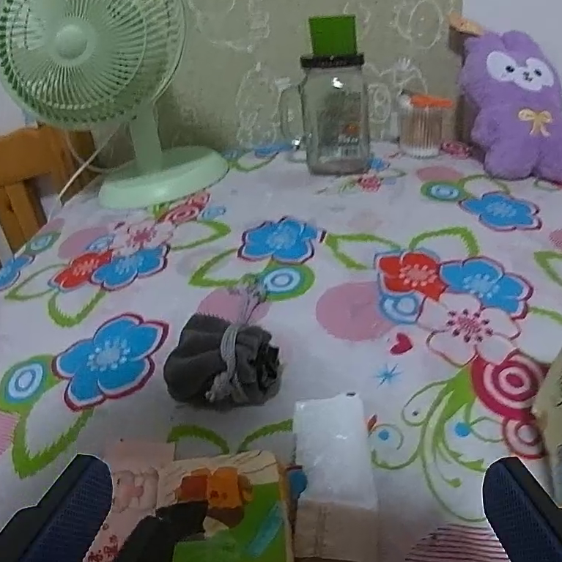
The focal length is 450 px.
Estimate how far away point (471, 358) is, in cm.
25.7
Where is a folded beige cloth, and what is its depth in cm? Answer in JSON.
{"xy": [337, 534], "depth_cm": 17.1}
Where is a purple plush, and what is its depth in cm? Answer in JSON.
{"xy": [520, 98], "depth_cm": 42.9}
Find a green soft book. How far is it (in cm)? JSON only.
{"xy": [234, 534], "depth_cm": 16.2}
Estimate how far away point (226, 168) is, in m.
0.543
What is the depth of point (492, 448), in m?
0.209
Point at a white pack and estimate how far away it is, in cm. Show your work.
Position in the image: (333, 453)
Endpoints: (303, 491), (376, 490)
Size in pixels = sqrt((376 - 303)^2 + (491 - 490)^2) = 73 px
Physical size: about 3.1 cm
Depth = focal length * physical size / size in pixels = 450 * 3.1 / 73 = 19.1 cm
